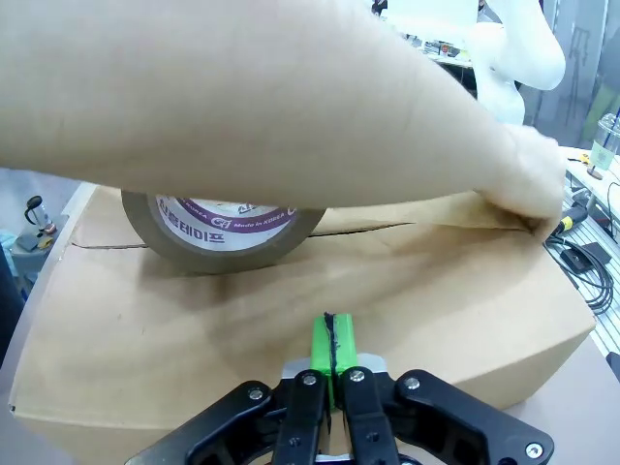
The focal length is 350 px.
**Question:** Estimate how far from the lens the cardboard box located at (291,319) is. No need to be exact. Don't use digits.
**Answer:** eighteen centimetres

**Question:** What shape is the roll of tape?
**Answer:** A round ring

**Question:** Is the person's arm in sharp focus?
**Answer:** No, the arm looks soft and somewhat blurred.

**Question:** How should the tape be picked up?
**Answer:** Grip it firmly by its rim, waiting until the person's arm is out of the way.

